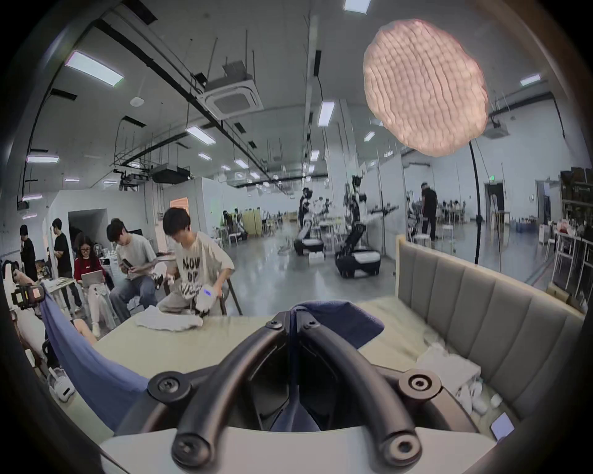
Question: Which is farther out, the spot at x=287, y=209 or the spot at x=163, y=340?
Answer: the spot at x=287, y=209

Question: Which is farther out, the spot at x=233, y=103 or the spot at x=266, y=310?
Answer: the spot at x=233, y=103

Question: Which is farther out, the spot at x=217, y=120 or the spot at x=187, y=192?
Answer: the spot at x=187, y=192

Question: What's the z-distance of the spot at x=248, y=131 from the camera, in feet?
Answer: around 21.0 ft

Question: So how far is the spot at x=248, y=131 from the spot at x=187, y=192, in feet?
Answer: around 12.0 ft

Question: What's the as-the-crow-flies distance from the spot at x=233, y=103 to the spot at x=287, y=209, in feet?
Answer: around 16.5 ft

